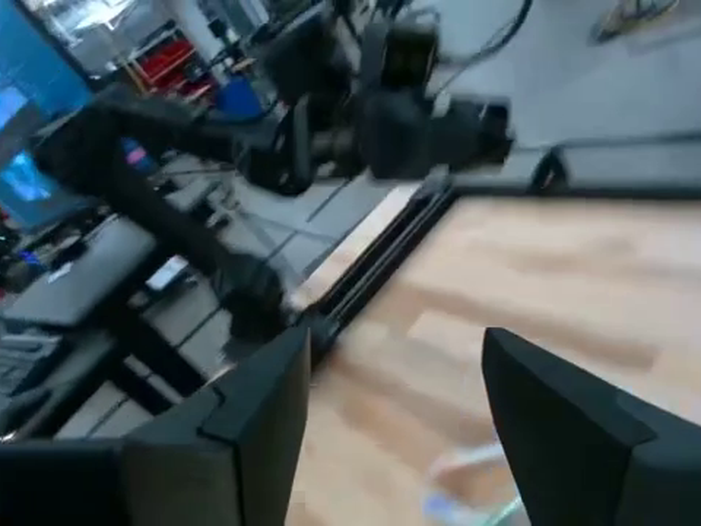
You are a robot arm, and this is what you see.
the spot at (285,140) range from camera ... 0.418 metres
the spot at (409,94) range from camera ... 0.352 metres
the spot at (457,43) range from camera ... 4.621 metres
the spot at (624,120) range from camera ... 2.288 metres
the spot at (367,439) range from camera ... 0.509 metres
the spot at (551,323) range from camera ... 0.494 metres
